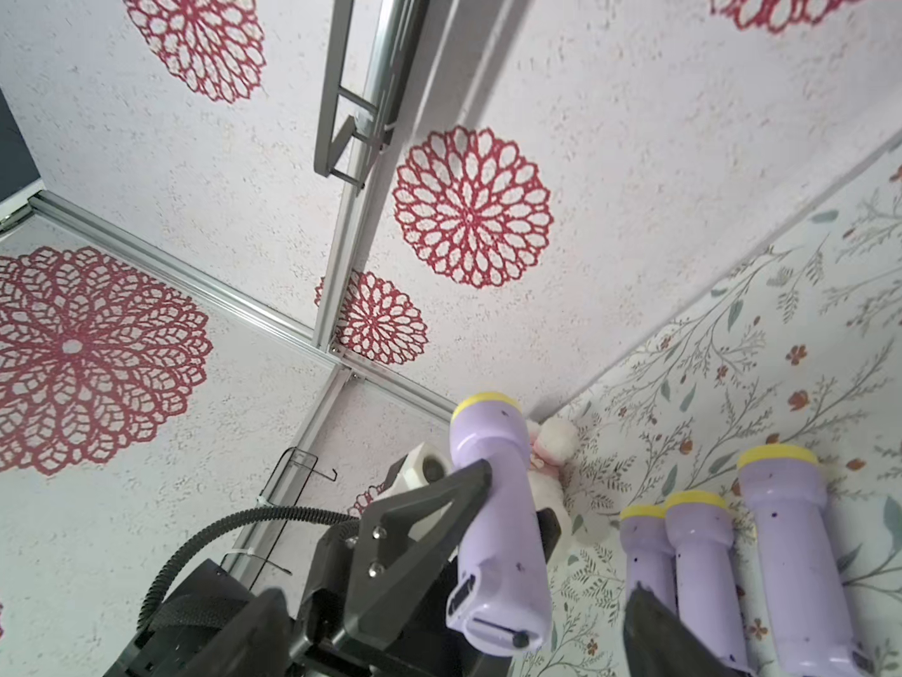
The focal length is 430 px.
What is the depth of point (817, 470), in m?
0.27
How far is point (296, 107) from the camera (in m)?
0.50
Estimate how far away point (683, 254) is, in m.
0.50
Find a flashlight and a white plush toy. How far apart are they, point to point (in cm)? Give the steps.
Flashlight: pixel (501, 594), depth ≈ 14.9 cm
White plush toy: pixel (556, 435), depth ≈ 57.9 cm
Gap across the image ≈ 12.1 cm
Depth gap = 57.9 − 14.9 = 43.0 cm
Total distance = √(gap across the image² + depth gap²) = √(12.1² + 43.0²) = 44.7 cm
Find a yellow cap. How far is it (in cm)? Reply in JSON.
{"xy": [768, 451], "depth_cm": 28.3}
